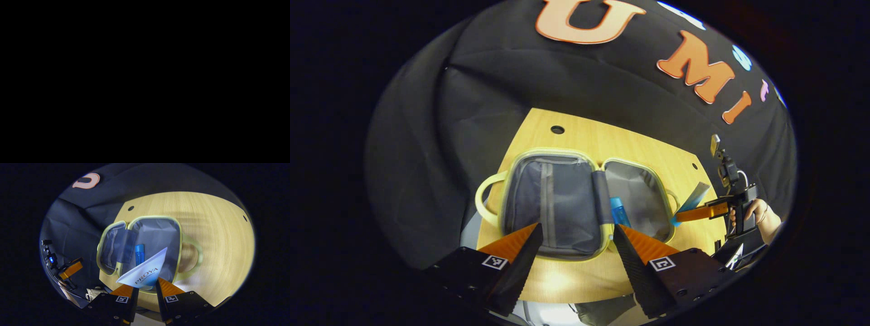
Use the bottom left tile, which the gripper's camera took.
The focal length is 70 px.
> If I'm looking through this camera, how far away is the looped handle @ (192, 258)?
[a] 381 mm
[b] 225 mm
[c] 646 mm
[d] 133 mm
b
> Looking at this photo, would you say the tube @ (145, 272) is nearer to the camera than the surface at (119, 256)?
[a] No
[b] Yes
b
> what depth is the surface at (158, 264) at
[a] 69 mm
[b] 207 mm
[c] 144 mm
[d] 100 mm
d
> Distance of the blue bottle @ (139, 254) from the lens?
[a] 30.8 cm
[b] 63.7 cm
a
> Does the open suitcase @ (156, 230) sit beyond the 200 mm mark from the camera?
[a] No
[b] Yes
b
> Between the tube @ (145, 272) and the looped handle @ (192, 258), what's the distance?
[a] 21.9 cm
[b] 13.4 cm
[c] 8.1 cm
a
